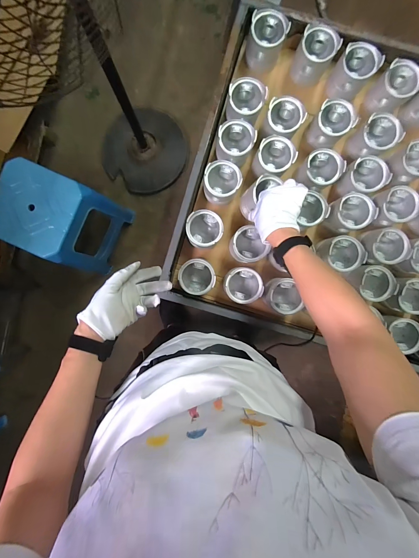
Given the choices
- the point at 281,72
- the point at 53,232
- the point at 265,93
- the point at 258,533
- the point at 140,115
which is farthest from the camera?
the point at 140,115

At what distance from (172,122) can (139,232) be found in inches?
21.46

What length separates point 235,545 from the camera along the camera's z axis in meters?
0.16

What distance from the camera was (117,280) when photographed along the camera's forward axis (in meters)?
0.45

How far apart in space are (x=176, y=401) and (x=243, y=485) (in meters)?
0.15

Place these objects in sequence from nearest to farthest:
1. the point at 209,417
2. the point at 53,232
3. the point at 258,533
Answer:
the point at 258,533 → the point at 209,417 → the point at 53,232

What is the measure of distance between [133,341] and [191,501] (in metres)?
1.17

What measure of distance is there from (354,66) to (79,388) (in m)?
0.90

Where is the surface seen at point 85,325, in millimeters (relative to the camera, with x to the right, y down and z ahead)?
(-200, 76, 407)

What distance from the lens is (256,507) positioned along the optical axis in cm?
17.8

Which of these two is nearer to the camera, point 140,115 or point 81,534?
point 81,534

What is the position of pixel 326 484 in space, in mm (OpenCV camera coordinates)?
(84, 148, 193)

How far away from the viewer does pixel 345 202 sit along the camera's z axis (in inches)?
24.85

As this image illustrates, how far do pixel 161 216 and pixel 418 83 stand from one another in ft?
3.36

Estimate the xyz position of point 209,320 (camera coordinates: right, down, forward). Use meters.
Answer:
(-0.002, 0.193, 1.216)

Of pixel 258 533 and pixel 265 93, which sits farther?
pixel 265 93

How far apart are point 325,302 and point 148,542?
1.124 ft

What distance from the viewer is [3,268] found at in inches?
44.28

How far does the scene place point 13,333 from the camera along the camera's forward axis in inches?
48.27

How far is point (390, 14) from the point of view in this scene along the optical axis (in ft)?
3.43

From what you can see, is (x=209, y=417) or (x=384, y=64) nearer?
(x=209, y=417)

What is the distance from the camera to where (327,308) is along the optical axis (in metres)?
0.40

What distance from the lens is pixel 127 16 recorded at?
4.072 feet
